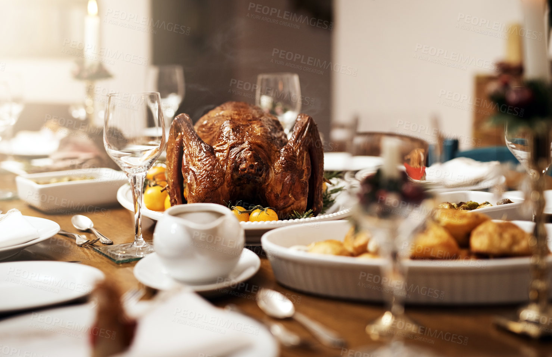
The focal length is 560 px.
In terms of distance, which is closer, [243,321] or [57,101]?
[243,321]

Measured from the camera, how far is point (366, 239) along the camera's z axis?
79 cm

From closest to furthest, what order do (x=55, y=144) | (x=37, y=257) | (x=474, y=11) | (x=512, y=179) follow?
(x=512, y=179) < (x=37, y=257) < (x=55, y=144) < (x=474, y=11)

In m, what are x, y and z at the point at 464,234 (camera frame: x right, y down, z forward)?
(0.26, 0.08, 0.79)

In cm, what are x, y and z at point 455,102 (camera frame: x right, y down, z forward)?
(141, -60, 444)

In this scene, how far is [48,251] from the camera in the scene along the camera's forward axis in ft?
3.49

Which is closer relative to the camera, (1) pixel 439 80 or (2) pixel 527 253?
(2) pixel 527 253

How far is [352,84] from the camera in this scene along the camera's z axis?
5354 millimetres

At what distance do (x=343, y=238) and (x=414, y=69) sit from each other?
4094 millimetres

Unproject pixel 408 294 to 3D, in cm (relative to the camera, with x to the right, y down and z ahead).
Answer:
(17, 15, 74)

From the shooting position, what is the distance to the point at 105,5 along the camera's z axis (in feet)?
17.0

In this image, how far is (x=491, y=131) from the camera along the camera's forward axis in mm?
4045

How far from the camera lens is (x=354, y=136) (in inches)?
20.1

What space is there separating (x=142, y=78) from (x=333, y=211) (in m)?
4.41

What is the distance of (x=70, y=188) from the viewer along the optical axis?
4.54ft

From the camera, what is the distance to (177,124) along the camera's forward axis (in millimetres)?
1237

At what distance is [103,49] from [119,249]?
4588 millimetres

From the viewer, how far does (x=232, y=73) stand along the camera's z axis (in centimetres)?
538

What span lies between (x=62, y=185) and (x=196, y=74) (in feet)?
12.8

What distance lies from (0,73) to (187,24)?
1.70 meters

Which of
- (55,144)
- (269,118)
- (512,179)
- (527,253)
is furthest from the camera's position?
(55,144)

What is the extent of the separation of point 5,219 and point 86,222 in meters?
0.17

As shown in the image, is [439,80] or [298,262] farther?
[439,80]
